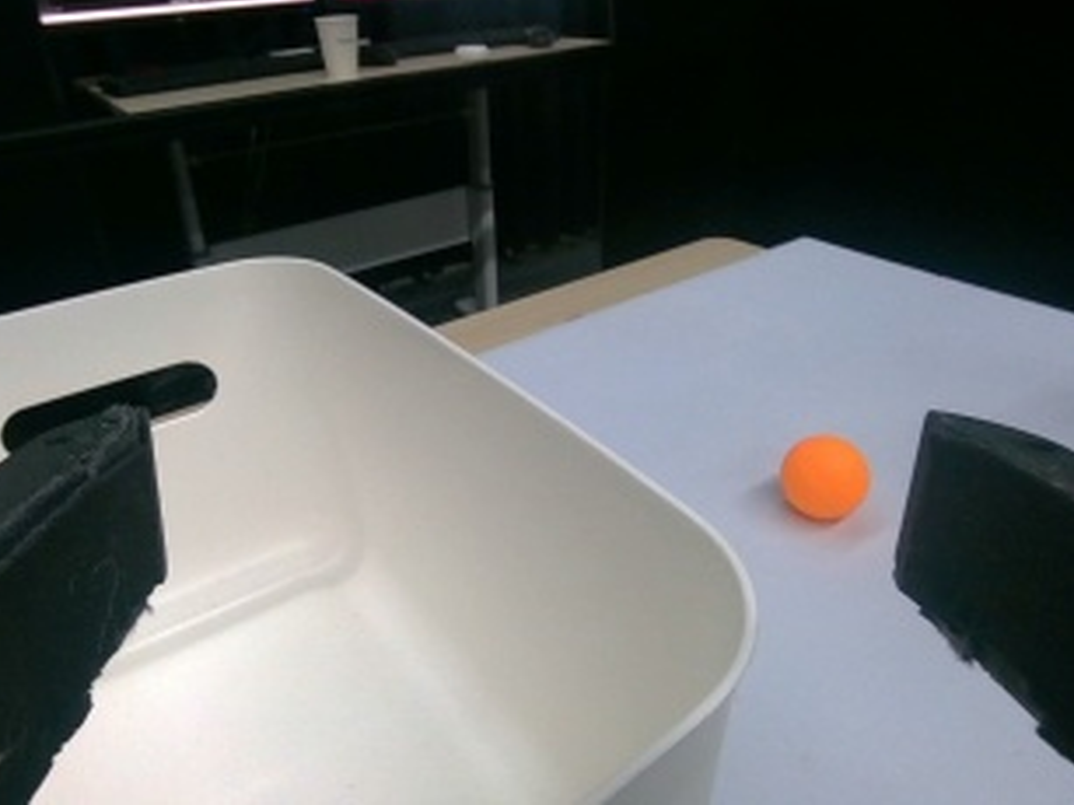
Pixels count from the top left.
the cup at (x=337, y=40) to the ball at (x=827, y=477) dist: 55 in
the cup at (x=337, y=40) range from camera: 59 in
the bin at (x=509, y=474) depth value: 9 in
